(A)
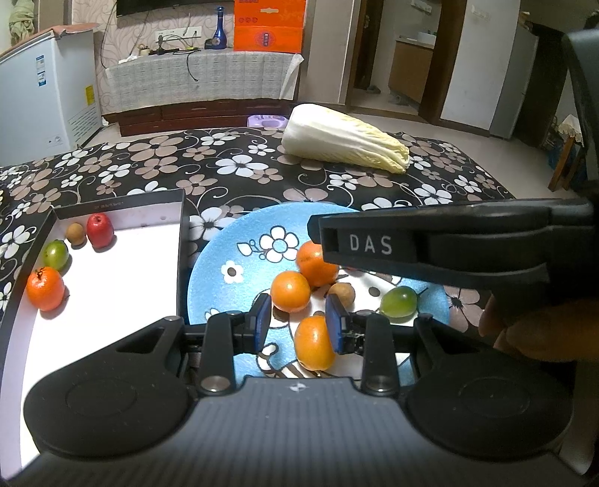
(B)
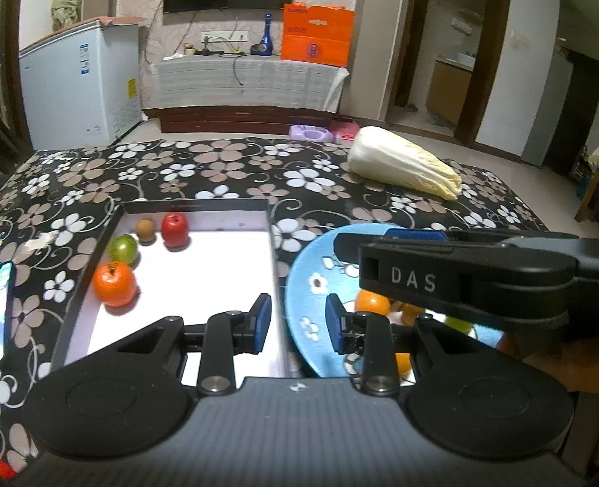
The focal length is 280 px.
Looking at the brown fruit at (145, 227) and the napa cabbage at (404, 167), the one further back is the napa cabbage.
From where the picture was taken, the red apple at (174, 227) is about 0.27 m away.
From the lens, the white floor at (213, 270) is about 0.27 m away.
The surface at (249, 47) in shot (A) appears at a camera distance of 1.38 m.
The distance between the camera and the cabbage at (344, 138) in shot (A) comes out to 0.39 m.
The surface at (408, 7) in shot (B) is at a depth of 1.45 m.
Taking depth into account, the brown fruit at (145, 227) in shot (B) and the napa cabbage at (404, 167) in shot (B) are 0.37 m apart.
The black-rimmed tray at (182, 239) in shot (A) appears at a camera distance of 0.23 m.
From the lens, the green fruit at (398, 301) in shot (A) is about 0.21 m away.
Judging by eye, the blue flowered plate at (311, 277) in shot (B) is 0.26 m from the camera.
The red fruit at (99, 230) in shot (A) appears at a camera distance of 0.23 m.
